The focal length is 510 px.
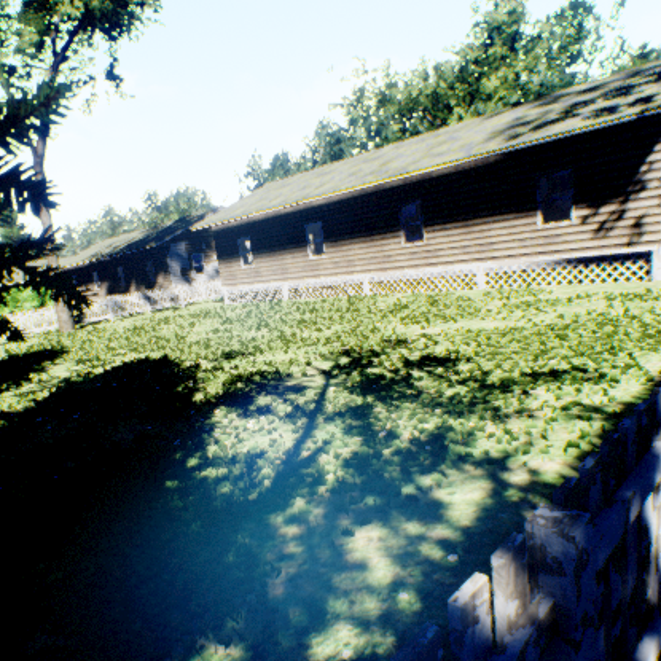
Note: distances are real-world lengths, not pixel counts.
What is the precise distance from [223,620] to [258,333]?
42.6 ft

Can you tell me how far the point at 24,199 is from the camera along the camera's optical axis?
4.90ft

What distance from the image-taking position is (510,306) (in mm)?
14444

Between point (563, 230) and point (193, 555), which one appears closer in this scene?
point (193, 555)

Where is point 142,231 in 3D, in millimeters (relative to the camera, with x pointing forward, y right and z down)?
(44697, -17047, -8927)

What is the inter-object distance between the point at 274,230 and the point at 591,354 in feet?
61.0

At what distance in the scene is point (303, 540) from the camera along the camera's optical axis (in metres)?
3.94

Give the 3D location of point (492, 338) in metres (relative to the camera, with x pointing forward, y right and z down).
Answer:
(10.68, 3.15, 0.18)

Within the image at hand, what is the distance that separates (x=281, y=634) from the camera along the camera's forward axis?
294 centimetres

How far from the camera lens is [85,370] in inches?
505

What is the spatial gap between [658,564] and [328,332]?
39.7ft

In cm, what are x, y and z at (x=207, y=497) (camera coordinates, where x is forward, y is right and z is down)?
(464, -117, 159)

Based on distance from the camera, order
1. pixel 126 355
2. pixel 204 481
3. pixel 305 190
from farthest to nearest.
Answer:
1. pixel 305 190
2. pixel 126 355
3. pixel 204 481

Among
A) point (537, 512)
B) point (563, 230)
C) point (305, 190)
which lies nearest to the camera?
point (537, 512)

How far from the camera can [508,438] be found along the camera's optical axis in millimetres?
5437

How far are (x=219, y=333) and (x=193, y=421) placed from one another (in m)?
9.84

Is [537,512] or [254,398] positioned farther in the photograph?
[254,398]

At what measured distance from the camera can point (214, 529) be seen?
4.20m

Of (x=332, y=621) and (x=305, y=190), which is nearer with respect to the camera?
(x=332, y=621)

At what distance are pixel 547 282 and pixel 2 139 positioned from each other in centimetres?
1910

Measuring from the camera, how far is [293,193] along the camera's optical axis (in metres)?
24.4

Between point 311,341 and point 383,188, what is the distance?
33.1 feet

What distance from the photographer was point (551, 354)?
907 centimetres
